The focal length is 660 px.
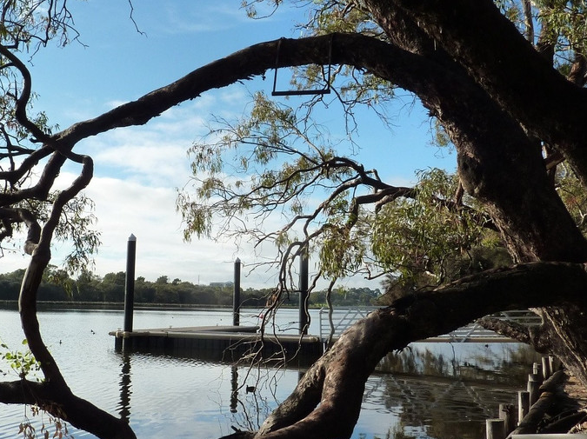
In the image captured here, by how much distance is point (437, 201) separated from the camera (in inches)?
326

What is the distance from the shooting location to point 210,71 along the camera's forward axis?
496 centimetres

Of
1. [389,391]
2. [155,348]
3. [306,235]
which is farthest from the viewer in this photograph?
[155,348]

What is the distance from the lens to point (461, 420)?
11474 millimetres

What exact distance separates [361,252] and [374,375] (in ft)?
30.6

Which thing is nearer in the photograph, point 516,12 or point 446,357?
point 516,12

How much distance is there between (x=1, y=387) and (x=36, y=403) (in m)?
0.29

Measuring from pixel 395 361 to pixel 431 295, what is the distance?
53.6 feet

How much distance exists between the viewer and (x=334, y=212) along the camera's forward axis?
357 inches

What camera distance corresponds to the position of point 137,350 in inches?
830

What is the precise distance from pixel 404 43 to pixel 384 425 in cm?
736

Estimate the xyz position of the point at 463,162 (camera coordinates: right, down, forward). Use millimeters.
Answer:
(1310, -435, 5302)

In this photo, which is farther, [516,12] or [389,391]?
[389,391]

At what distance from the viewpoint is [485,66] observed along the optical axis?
479 centimetres

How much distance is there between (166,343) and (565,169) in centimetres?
1416

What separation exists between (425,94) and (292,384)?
1182 centimetres

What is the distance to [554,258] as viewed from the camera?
18.1 ft

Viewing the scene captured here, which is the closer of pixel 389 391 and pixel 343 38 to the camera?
pixel 343 38

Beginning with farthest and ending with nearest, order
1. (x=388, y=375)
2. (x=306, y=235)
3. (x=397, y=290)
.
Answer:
(x=388, y=375), (x=397, y=290), (x=306, y=235)

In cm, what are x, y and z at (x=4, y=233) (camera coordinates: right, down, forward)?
(-259, 12, 576)

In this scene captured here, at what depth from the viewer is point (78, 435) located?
9675 mm

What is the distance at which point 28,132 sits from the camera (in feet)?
16.9

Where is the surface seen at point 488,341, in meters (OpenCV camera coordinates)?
(4.81, 3.04, 17.00)
